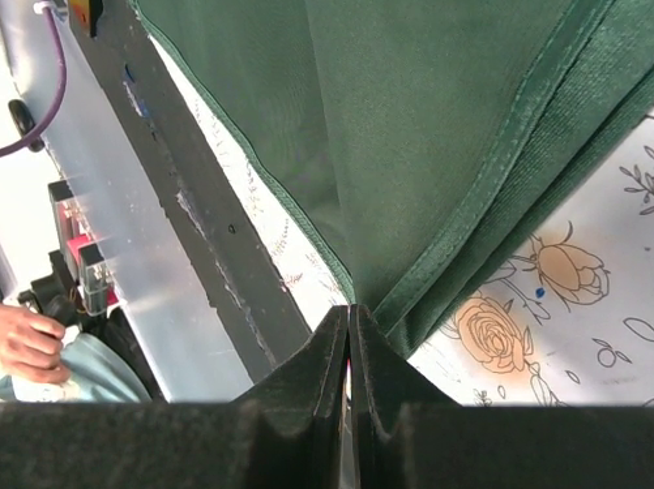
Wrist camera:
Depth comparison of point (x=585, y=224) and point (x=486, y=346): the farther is point (x=486, y=346).
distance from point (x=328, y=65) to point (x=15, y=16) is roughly 24.9 inches
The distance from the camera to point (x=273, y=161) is 8.7 inches.
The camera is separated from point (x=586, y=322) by 5.0 inches.
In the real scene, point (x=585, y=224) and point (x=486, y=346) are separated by 2.3 inches, point to point.
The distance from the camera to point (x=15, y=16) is 24.7 inches.
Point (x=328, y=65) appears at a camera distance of 6.4 inches.
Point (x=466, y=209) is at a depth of 5.4 inches.
